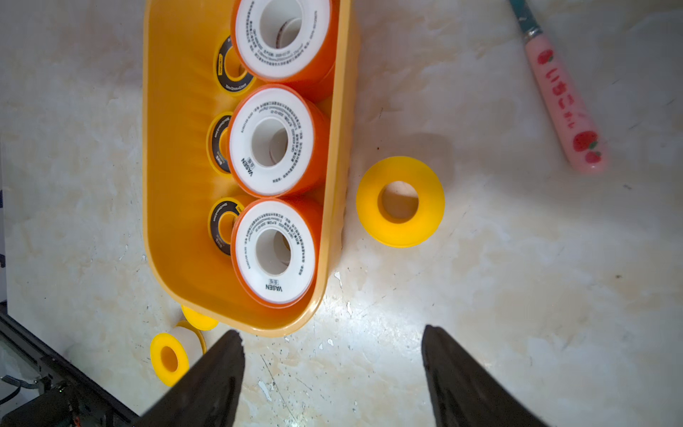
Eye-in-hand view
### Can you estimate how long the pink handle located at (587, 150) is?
about 3 inches

